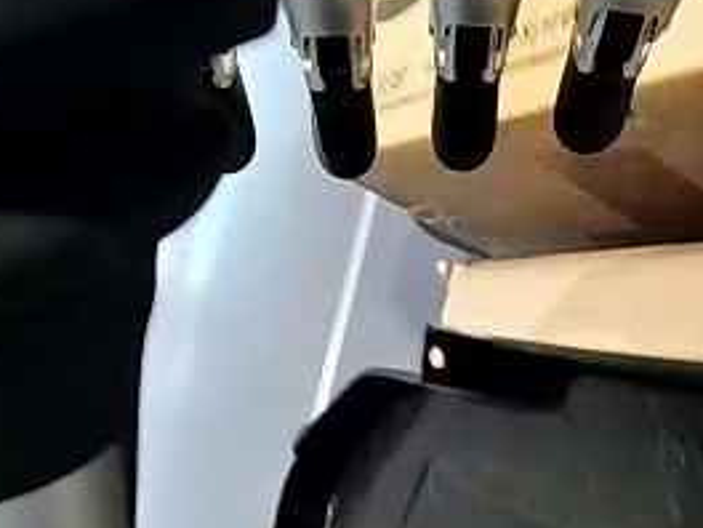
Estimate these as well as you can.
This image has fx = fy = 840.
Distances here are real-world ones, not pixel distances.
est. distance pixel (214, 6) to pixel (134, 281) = 2.1 cm
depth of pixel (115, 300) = 6.3 cm
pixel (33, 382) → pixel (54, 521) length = 1.5 cm
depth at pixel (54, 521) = 6.9 cm
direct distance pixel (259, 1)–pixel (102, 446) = 3.8 cm
